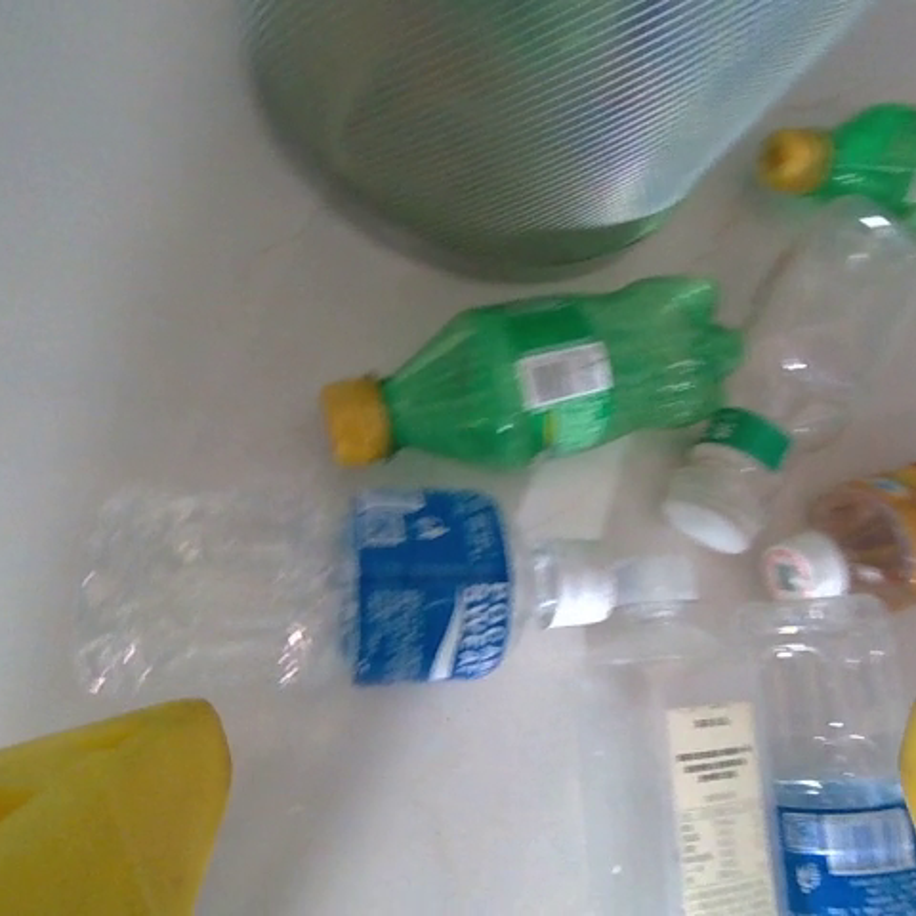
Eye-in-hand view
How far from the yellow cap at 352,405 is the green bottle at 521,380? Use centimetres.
5.7
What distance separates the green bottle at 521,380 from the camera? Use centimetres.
25.2
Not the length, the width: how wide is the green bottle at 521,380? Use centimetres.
5.5
